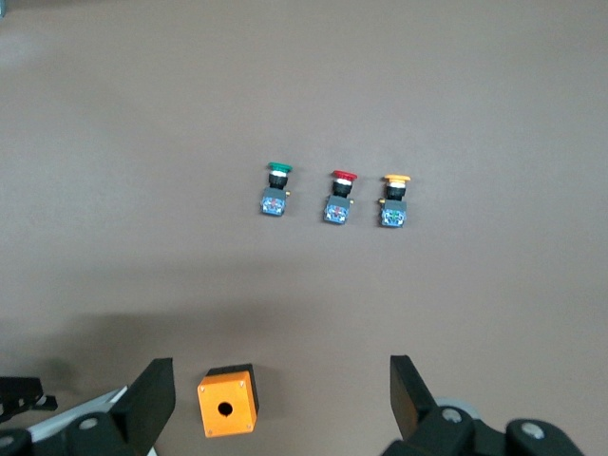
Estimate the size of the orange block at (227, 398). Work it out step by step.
Real size: about 9.4 cm
Edges: (223, 368), (232, 434)
Apparent size = sqrt((232 - 223)^2 + (434 - 368)^2) = 67 px
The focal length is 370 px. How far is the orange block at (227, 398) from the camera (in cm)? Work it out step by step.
Distance from the camera = focal length * real size / apparent size = 370 * 9.4 / 67 = 51.9 cm
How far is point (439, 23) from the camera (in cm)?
55.7
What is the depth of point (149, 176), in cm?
58.2
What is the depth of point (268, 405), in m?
0.593
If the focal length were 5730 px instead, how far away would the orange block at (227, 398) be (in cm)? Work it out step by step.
Distance from the camera = focal length * real size / apparent size = 5730 * 9.4 / 67 = 803.9 cm
